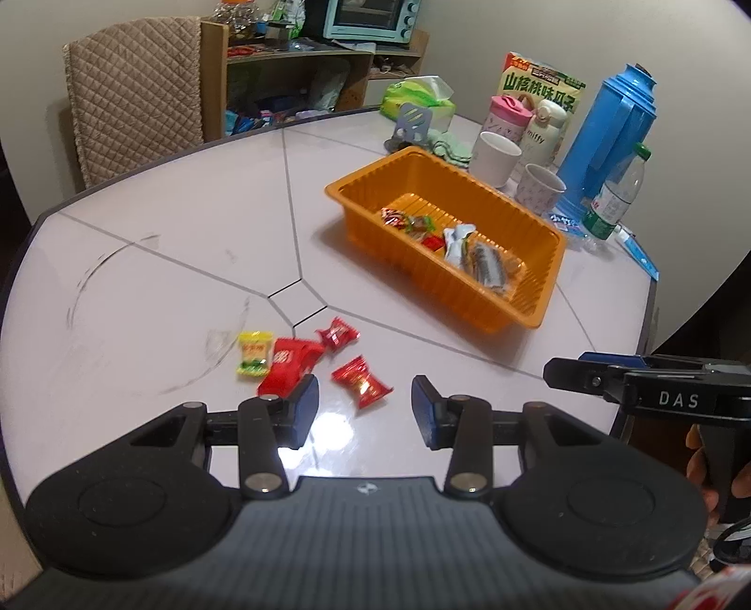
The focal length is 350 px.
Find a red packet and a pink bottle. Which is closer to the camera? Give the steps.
Red packet: at (356, 376), depth ≈ 30.5 cm
Pink bottle: at (507, 119), depth ≈ 59.5 cm
Depths: 30.5 < 59.5
Closer: red packet
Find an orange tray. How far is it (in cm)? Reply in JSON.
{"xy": [410, 180], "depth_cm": 51.9}
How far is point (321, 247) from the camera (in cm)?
42.0
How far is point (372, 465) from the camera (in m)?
0.271
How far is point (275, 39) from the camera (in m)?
0.878
